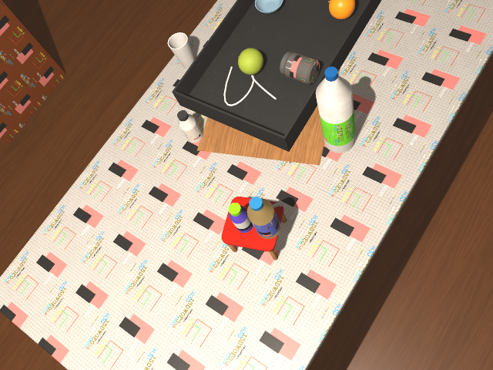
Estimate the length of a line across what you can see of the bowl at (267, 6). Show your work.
Actual span ≈ 7.9 cm
Edges: (256, 6), (280, 6)
Apparent span = 280 − 256 = 24 px
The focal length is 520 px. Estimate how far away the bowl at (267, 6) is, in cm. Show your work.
Distance = focal length × actual span ÷ apparent span = 520 × 7.9 ÷ 24 = 171.2 cm
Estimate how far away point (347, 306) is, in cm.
188.2
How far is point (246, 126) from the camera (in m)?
1.495
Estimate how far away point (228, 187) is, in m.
1.485
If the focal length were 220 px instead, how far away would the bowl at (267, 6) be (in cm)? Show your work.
Distance = focal length × actual span ÷ apparent span = 220 × 7.9 ÷ 24 = 72.4 cm
